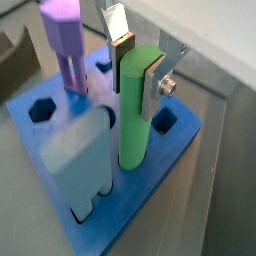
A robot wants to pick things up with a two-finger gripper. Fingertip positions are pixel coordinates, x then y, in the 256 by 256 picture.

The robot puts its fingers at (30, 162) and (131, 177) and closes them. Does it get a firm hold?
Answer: Yes

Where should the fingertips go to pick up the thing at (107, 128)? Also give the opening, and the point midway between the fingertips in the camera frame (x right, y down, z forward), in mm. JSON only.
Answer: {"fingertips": [[44, 196], [116, 129]], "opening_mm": 76, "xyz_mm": [-36, 20, 139]}

